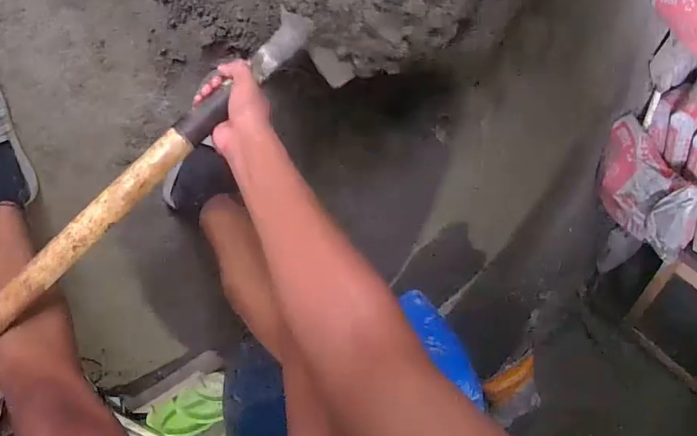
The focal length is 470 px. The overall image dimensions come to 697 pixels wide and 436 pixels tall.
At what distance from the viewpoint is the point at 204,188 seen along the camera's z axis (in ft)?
2.830

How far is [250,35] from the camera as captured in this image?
2.283ft

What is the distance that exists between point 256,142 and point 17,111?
439mm

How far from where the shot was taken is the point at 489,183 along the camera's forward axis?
4.320 ft

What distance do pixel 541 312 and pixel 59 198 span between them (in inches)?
81.05

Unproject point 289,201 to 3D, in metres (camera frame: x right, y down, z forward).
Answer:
(-0.057, -0.016, 0.453)

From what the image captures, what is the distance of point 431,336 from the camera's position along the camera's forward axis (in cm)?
128.7

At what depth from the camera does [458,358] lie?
1.332 metres

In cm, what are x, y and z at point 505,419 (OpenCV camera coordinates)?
(97.1, 115.6, 244.9)

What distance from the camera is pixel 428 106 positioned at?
985mm

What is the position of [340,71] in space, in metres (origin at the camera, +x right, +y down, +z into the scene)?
(-0.007, -0.206, 0.647)

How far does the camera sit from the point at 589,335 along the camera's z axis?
235.4cm

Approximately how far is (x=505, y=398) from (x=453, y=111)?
1980mm

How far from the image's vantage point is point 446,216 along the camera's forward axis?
4.390 feet

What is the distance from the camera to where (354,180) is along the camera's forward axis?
1.051 meters
